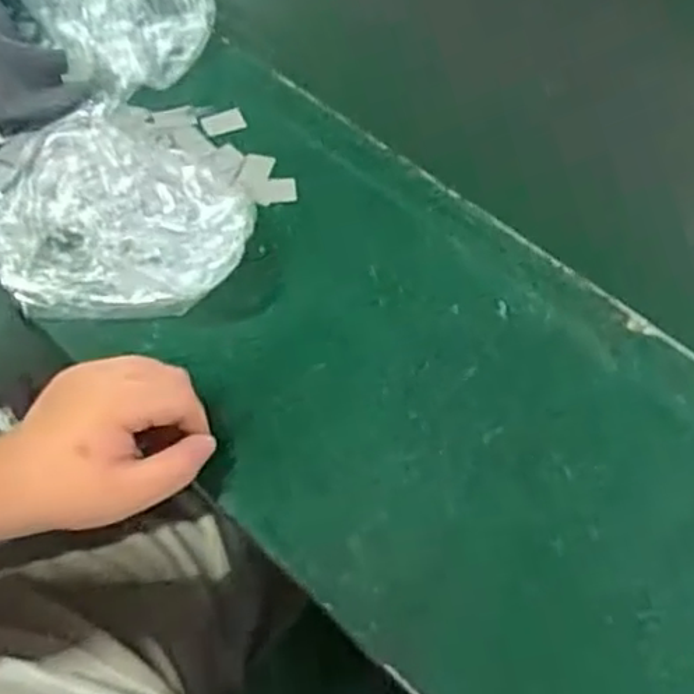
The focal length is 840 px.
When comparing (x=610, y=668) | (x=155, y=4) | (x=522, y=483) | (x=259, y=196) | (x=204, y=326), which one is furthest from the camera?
(x=155, y=4)

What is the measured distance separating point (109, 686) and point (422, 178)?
416mm

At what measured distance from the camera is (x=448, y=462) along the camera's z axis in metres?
0.517

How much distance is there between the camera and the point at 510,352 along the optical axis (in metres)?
0.558

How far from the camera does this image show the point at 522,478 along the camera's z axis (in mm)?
512

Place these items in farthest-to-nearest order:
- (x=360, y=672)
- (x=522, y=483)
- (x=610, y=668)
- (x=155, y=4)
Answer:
(x=360, y=672), (x=155, y=4), (x=522, y=483), (x=610, y=668)

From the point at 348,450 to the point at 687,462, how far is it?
210mm

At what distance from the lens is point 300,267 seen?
59.4 cm

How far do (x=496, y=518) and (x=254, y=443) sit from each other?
0.499 ft

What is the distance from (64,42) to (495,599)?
560 millimetres

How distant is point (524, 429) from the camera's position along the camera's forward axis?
0.529m

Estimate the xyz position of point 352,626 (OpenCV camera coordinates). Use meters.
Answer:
(0.003, 0.151, 0.468)

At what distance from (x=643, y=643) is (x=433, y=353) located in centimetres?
20.9

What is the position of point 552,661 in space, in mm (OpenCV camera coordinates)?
(111, 168, 462)

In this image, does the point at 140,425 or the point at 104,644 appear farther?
the point at 104,644

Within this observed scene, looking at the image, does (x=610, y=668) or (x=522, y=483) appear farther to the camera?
(x=522, y=483)

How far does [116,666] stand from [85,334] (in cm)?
22.2

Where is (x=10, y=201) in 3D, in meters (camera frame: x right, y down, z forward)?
(-0.241, -0.104, 0.598)

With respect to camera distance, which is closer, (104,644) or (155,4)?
(104,644)

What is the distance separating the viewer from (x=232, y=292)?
57.4 centimetres

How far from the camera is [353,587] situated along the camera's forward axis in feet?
1.562

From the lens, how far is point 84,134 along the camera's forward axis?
1.951ft

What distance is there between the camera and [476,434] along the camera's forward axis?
52.6cm
